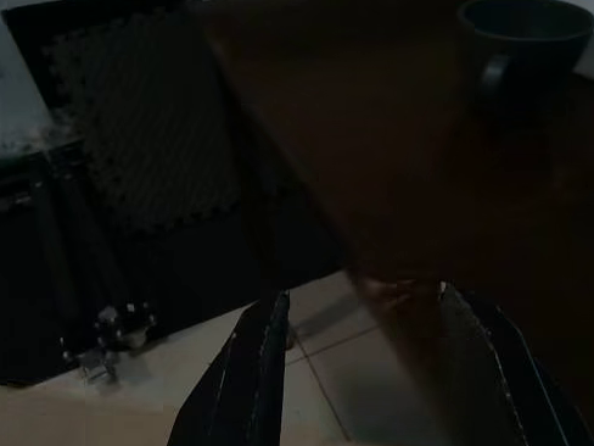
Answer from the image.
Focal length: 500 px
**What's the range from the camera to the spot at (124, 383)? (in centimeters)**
Around 95.3cm.

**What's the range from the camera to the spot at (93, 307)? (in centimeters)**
Around 97.4cm.

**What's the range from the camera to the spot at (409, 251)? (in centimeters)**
Around 26.7cm.

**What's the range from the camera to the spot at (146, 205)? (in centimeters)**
Around 122.8cm.

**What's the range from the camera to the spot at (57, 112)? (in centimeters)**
Around 131.4cm.

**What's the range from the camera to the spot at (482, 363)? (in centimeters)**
Around 8.1cm.

